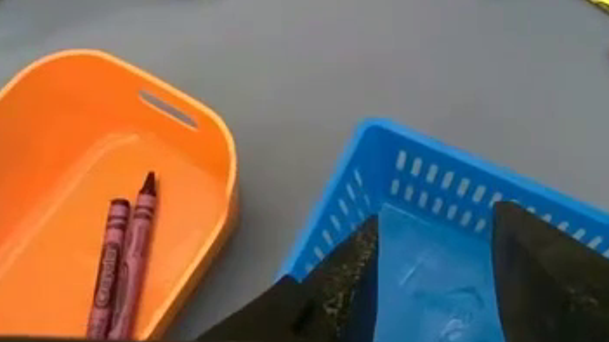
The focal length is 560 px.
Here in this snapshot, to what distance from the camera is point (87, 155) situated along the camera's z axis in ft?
0.93

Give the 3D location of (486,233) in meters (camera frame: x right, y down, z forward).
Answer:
(0.082, 0.028, 0.248)

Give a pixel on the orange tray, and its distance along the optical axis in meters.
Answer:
(19, 160), 0.258 meters

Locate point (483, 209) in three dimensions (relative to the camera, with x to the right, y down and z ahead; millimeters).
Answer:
(76, 16, 233)

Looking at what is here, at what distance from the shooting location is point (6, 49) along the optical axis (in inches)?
12.59

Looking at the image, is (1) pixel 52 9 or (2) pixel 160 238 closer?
(2) pixel 160 238

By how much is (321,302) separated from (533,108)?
0.25 m

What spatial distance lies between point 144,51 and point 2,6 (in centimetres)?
9.0

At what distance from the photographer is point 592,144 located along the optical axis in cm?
27.0

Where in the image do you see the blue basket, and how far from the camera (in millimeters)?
(455, 273), 252 millimeters

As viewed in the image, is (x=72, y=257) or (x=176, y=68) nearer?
(x=72, y=257)

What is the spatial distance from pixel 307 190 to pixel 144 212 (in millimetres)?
75

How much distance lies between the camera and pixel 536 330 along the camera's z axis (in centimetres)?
8.0

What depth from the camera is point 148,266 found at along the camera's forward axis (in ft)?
0.87

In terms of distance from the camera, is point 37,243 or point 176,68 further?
point 176,68

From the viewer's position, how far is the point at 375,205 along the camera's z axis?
26.2 centimetres

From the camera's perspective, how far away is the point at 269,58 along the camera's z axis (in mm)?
304

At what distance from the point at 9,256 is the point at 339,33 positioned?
19.2 cm

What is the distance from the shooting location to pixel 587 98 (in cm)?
27.9
